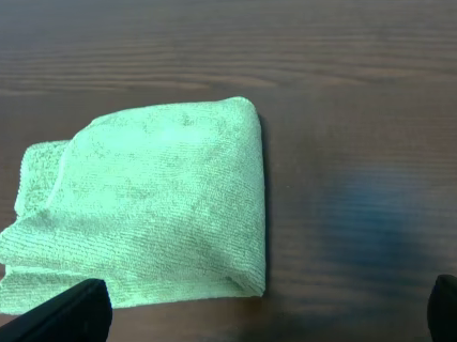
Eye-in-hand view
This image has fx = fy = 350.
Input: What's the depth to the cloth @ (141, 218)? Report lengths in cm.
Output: The camera is 18.9 centimeters from the cloth.
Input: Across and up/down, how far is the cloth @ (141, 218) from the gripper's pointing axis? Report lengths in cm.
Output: You'd move 6.6 centimeters to the left and 3.5 centimeters down.
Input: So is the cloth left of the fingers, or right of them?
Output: Left, no doubt.
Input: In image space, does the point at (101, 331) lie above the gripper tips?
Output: No.
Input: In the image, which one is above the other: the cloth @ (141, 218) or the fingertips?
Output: In the image, the cloth @ (141, 218) is above the fingertips.
